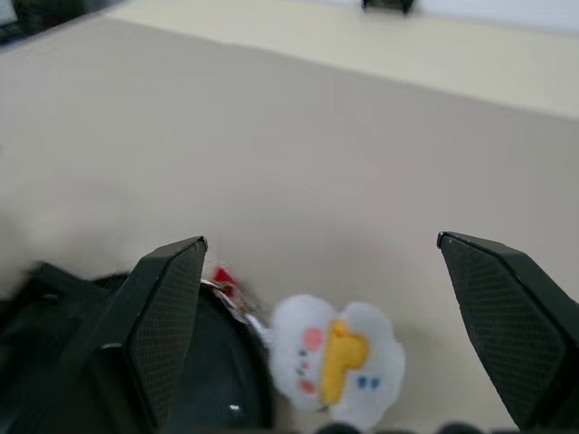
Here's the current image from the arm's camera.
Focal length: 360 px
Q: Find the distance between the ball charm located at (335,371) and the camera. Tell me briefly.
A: 16 centimetres from the camera.
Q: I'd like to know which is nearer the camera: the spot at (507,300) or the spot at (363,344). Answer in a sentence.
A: The spot at (507,300) is in front.
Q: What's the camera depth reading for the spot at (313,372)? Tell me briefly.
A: 16 centimetres or so.
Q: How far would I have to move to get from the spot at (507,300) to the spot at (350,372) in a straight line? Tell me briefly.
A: Roughly 10 centimetres in a straight line.
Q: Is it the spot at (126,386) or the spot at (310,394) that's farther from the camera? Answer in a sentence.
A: My answer is the spot at (310,394).
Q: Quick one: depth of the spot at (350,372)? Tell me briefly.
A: Depth: 16 centimetres.
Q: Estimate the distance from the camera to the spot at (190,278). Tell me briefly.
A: Somewhere near 9 centimetres.
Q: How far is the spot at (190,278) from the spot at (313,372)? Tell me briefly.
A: Roughly 9 centimetres.
